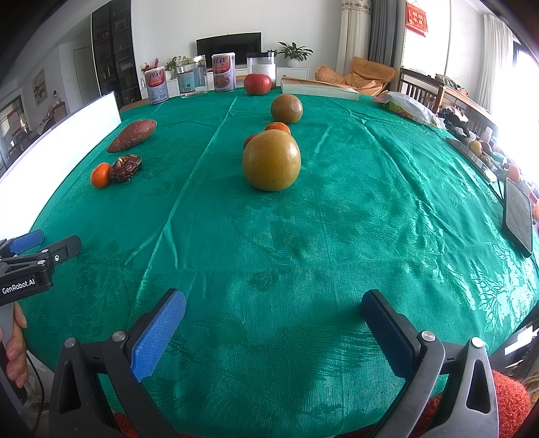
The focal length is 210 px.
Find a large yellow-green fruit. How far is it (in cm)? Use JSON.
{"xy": [271, 160], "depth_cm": 14.6}
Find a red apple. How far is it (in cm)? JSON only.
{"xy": [257, 84], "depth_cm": 39.6}
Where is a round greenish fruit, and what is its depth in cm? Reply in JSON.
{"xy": [286, 108], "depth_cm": 26.2}
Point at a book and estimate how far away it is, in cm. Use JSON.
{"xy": [318, 88], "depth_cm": 42.9}
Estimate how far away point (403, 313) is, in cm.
10.3
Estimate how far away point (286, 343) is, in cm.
9.6
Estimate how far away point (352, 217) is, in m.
0.154
